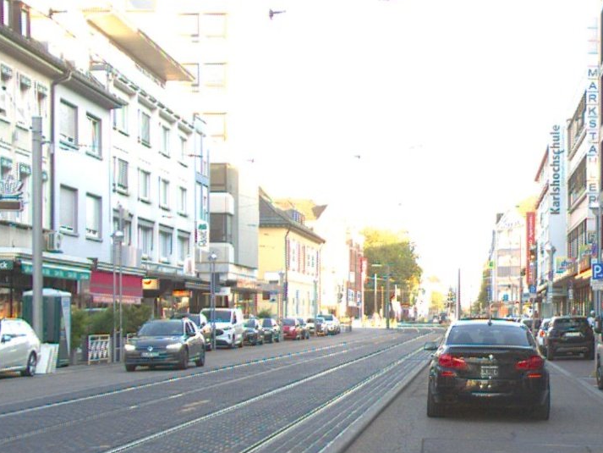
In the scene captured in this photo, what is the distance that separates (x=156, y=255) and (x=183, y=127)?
9155 millimetres

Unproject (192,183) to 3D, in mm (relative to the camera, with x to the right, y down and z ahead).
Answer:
(-6250, -2365, 81710)

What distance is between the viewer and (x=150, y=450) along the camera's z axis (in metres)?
15.4

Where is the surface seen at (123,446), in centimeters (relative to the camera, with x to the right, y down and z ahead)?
(-205, 244, 1620)

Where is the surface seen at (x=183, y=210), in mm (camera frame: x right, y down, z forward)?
(-6680, -860, 80333)

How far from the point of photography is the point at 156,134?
72860mm

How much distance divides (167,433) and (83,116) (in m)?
42.0

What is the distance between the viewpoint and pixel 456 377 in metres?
19.6

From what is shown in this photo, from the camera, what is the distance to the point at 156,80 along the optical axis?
78818 millimetres

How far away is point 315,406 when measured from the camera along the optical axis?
2305 centimetres

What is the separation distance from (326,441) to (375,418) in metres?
3.92

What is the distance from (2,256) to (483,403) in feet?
95.9

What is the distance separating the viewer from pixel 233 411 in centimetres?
2211

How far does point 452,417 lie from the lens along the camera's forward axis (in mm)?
21214

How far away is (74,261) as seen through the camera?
169 feet

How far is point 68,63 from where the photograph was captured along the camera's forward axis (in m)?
60.1
